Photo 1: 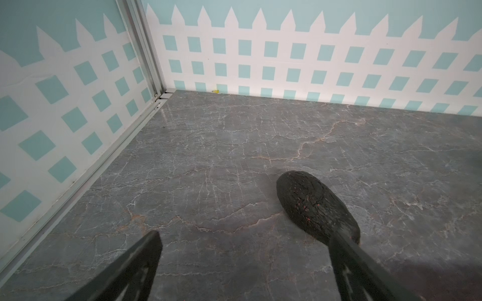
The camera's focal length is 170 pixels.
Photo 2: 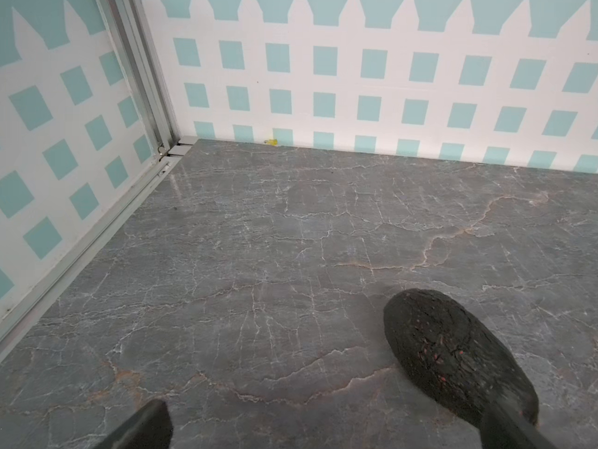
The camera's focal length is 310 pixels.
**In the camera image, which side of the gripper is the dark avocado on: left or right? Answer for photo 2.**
Right.

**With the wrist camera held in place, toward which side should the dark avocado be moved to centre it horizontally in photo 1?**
Left.

